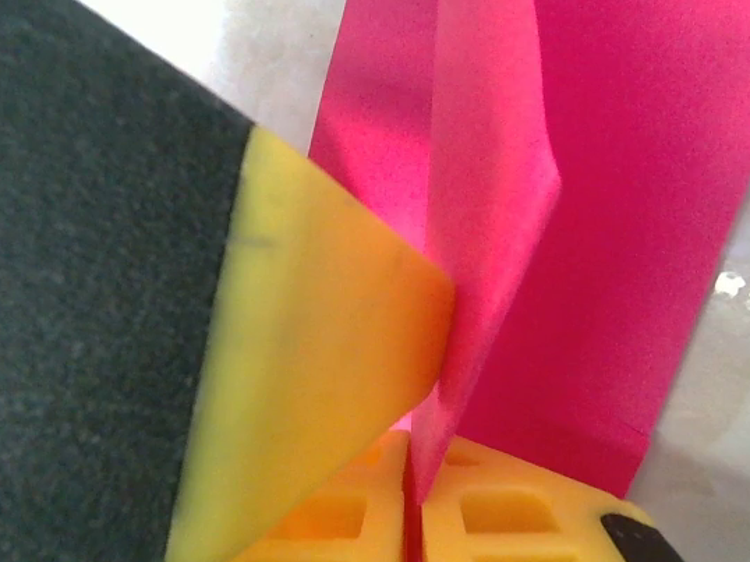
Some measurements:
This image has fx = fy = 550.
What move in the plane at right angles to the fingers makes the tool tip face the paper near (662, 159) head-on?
Right by 38 millimeters / up by 48 millimeters.
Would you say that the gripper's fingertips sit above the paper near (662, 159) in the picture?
No.
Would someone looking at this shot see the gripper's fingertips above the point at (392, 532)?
Yes.
